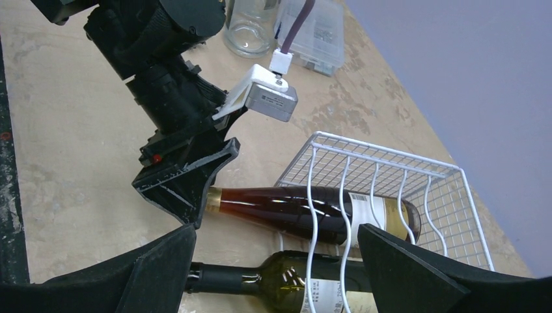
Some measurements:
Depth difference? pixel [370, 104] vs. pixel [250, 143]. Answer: 149 mm
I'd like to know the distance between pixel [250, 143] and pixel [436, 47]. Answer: 455 mm
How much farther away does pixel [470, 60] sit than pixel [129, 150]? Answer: 171 mm
